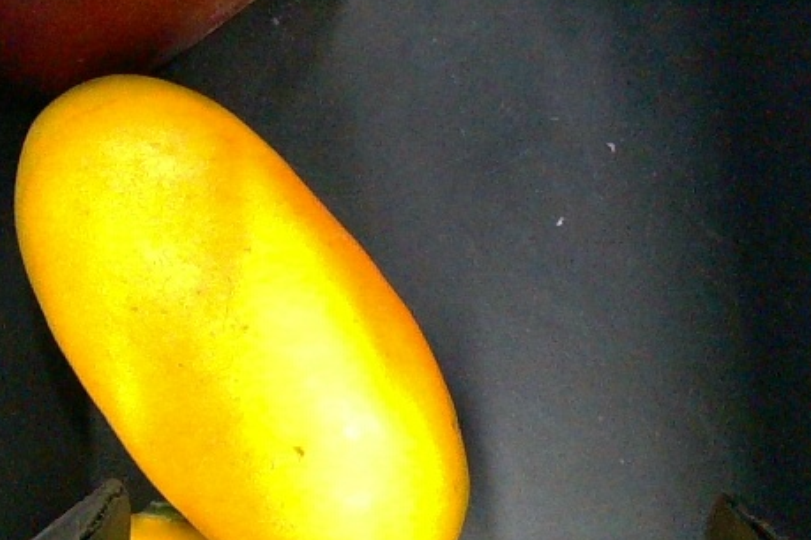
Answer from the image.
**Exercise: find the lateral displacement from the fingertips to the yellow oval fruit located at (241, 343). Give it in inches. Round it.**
left 1

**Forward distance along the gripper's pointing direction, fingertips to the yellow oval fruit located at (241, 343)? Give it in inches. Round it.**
1

